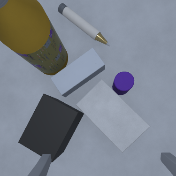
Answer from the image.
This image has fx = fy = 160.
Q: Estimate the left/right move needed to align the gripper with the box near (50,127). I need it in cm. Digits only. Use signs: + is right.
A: -6.5
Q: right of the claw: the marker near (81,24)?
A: no
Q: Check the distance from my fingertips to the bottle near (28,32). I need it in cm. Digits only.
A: 17.0
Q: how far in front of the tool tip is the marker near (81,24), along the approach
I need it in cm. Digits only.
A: 24.7
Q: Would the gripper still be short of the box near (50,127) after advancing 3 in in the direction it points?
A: yes
